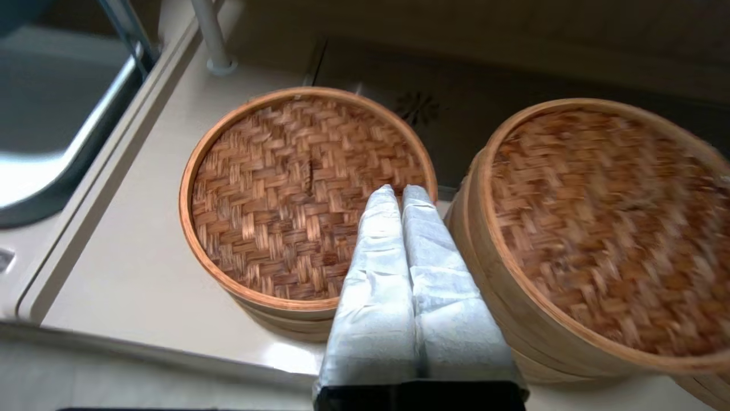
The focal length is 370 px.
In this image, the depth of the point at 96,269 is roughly 479 millimetres.
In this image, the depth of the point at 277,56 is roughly 683 millimetres.
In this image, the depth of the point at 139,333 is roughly 447 millimetres.
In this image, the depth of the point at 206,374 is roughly 435 millimetres.
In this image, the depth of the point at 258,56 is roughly 681 millimetres.
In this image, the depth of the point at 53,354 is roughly 442 millimetres.
